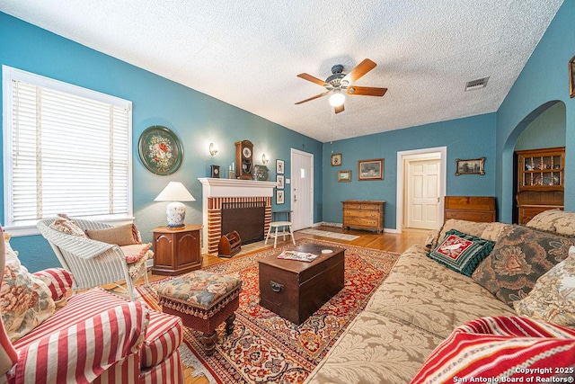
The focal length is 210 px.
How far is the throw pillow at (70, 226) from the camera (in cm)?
175.9
